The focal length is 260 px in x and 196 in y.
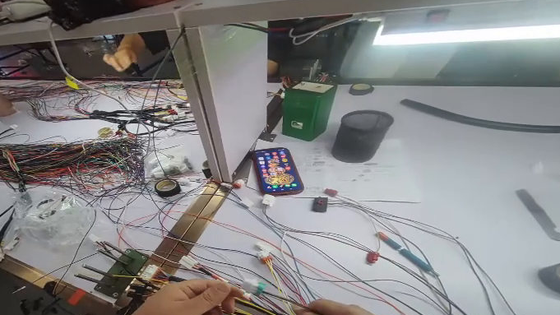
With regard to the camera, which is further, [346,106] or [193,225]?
[346,106]

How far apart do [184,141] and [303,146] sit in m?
0.288

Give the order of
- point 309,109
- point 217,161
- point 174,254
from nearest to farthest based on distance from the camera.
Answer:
point 174,254, point 217,161, point 309,109

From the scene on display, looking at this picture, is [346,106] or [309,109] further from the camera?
[346,106]

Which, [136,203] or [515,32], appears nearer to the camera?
[515,32]

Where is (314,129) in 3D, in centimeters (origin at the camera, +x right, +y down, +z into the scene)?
(6.7, -7.6, 65.0)

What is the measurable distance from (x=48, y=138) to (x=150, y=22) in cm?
69.6

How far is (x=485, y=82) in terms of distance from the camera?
133.8 cm

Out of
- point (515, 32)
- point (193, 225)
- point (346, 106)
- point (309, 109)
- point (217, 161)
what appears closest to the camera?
point (515, 32)

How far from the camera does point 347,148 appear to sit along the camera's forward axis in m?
0.586

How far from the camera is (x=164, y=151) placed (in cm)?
59.8

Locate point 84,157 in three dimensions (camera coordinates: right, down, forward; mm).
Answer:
(-488, -12, 572)

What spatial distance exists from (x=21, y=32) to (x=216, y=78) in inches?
13.42

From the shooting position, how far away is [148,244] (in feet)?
1.283

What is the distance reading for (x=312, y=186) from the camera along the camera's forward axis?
530 mm

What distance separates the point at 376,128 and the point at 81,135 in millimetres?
759

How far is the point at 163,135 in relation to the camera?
0.681 metres

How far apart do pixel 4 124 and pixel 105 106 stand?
43.0 centimetres

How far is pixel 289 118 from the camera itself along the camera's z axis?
0.644 meters

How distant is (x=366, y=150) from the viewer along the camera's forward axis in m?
0.585

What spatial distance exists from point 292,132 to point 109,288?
574mm

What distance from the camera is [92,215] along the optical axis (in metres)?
0.431

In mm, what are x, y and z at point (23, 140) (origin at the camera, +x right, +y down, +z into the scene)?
(-822, -96, 695)
